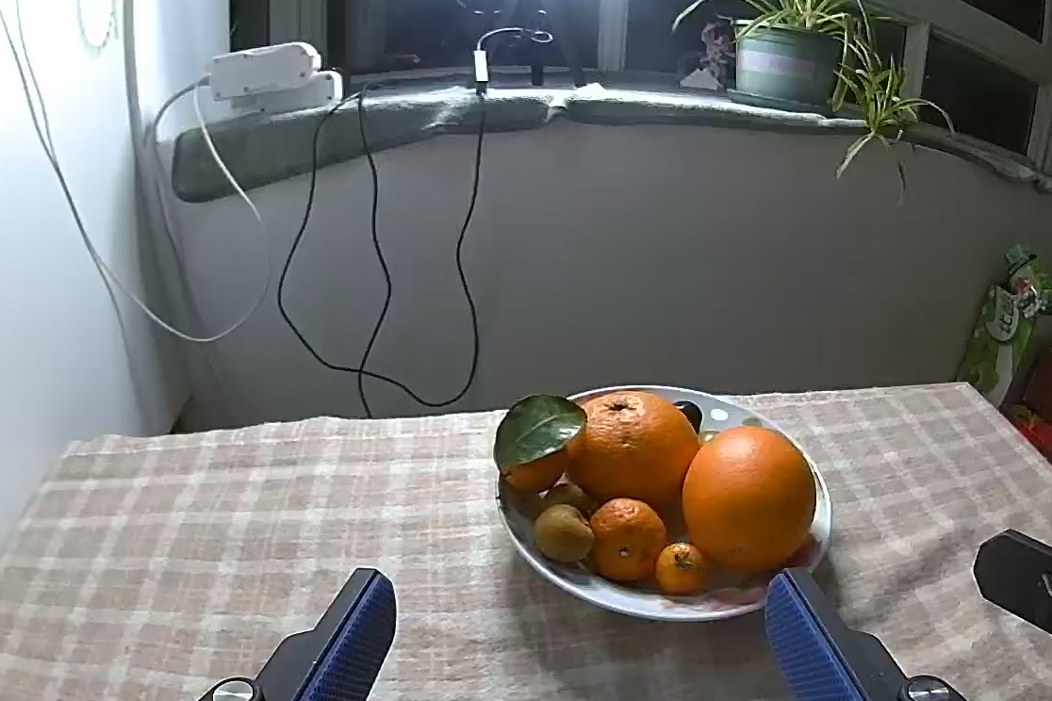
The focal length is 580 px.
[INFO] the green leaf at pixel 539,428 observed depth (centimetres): 28
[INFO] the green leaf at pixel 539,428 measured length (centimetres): 5
